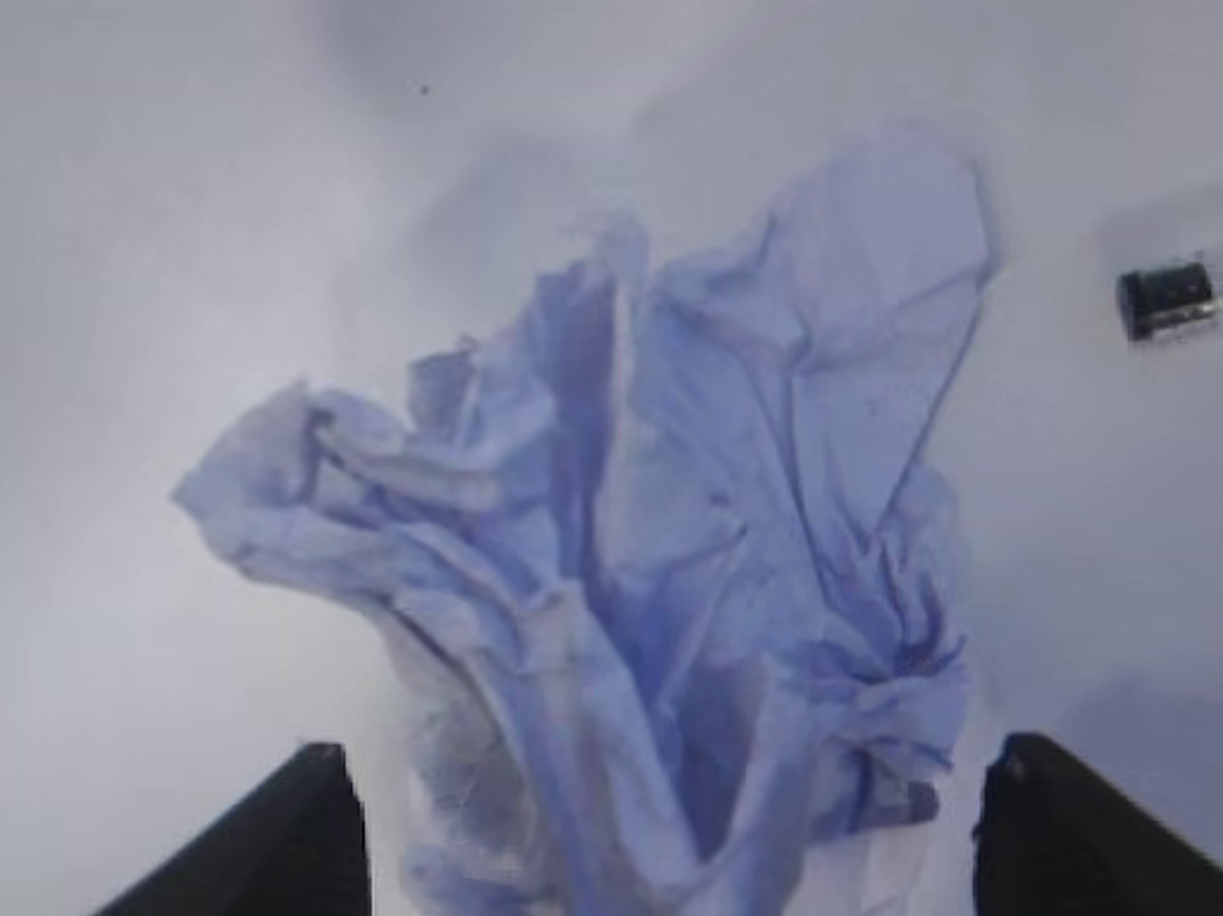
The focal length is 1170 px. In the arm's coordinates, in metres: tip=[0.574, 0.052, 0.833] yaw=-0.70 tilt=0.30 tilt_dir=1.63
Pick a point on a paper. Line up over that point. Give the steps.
Paper: at (656, 514)
Spot straight below the gripper: (663, 772)
Offset right in the image ≈ 0.000 m
Offset up in the image ≈ 0.028 m
Image right, in the arm's axes = (cos(yaw), sin(yaw)) = (cos(-0.70), sin(-0.70)) = (0.765, -0.644)
Image up, in the arm's axes = (-sin(yaw), cos(yaw)) = (0.644, 0.765)
Move = offset right × image right + offset up × image up = 0.000 × (0.765, -0.644) + 0.028 × (0.644, 0.765) = (0.018, 0.021) m
Goal = tip + move = (0.574, 0.052) + (0.018, 0.021) = (0.592, 0.073) m
Length of the move = √(0.018² + 0.021²) = 0.028 m
Lined up to begin with (within 0.02 m)? 0.028 ≥ 0.02, so no
